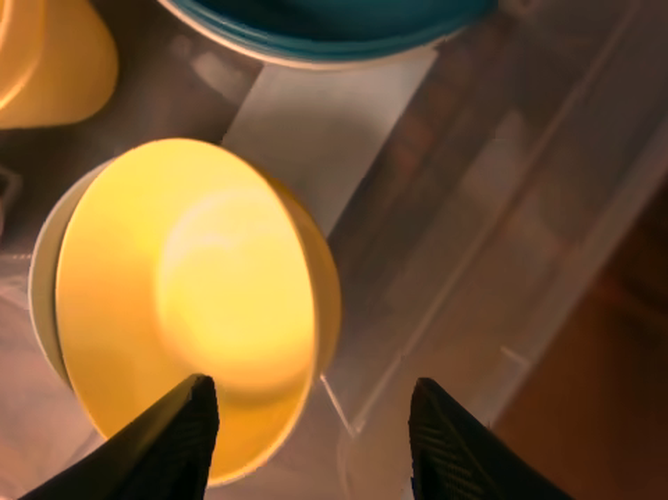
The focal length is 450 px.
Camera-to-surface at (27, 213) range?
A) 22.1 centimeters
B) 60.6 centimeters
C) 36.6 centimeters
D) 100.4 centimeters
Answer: A
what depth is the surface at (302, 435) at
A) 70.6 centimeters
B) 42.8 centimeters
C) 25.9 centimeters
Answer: C
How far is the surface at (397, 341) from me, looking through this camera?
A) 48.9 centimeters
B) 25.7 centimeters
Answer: B
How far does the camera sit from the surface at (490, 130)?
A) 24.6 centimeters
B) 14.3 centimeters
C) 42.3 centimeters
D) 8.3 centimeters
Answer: A
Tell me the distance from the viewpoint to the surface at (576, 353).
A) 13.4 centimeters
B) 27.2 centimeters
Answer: B
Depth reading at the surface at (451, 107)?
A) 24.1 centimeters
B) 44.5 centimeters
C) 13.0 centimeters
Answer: A
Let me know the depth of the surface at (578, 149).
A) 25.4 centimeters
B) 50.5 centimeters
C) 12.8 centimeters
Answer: A
